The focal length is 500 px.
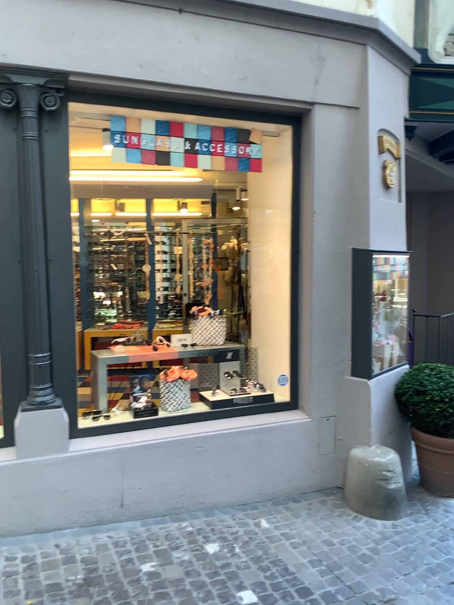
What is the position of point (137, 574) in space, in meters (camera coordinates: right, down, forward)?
(-0.50, 1.50, 2.76)

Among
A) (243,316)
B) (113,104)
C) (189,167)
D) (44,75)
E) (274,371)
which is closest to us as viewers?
(44,75)

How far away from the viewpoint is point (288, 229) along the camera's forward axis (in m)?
3.83

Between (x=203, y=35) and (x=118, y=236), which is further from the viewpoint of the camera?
(x=118, y=236)

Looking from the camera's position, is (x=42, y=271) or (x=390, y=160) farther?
(x=390, y=160)

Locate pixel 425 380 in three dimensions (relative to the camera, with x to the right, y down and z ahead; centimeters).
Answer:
(155, 63, 396)

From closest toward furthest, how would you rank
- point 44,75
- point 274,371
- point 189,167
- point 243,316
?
point 44,75 → point 189,167 → point 274,371 → point 243,316

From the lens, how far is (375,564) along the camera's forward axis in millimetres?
2971

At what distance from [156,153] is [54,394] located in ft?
5.58

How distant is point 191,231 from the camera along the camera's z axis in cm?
409

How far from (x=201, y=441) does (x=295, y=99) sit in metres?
2.48

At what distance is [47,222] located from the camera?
3102 mm

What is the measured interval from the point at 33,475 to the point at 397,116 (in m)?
3.83

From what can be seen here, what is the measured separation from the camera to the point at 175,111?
340 cm

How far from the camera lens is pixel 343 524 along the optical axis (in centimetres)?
339

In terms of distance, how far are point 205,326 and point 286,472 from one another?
1.32 meters

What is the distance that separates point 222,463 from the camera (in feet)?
11.7

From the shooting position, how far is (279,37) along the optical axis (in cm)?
344

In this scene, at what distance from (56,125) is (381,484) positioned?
10.5 feet

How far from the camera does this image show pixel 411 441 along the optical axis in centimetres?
424

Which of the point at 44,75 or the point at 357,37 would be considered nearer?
the point at 44,75

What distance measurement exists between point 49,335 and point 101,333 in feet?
2.47

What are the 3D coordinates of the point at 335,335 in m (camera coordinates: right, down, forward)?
(0.82, 0.27, 3.84)
